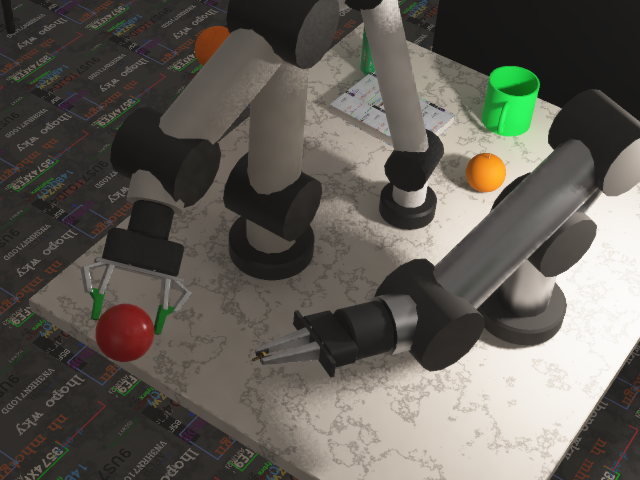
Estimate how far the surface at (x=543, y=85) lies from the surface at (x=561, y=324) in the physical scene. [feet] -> 3 feet.
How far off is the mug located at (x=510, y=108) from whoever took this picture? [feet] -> 7 feet.
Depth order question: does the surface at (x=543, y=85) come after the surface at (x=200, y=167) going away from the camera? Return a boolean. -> True
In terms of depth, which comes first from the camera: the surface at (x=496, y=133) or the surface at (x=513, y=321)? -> The surface at (x=513, y=321).
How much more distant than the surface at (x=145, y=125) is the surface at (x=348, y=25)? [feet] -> 7 feet.
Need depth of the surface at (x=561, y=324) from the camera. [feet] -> 6 feet.
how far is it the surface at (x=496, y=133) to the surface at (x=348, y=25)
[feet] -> 6 feet.
